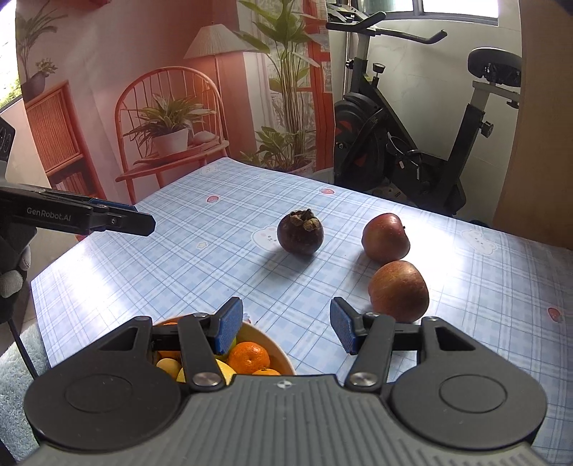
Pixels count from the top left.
The dark purple mangosteen at pixel (299, 232) or the cream bowl at pixel (275, 350): which one is farther away from the camera? Answer in a sentence.
The farther one is the dark purple mangosteen.
The spot at pixel (368, 160) or the blue plaid tablecloth at pixel (200, 258): which one is farther away from the camera? Answer in a sentence.
The farther one is the spot at pixel (368, 160).
The spot at pixel (254, 88) or the spot at pixel (444, 246): which one is farther away from the camera? Answer in a sentence.
The farther one is the spot at pixel (254, 88).
The spot at pixel (227, 269) or the spot at pixel (113, 234): which one is farther away from the camera? Answer in a sentence.
The farther one is the spot at pixel (113, 234).
Say the depth of the spot at pixel (463, 240). Use millimeters. Roughly is fine. Answer in a sentence.
The camera is 349 mm from the spot at pixel (463, 240).
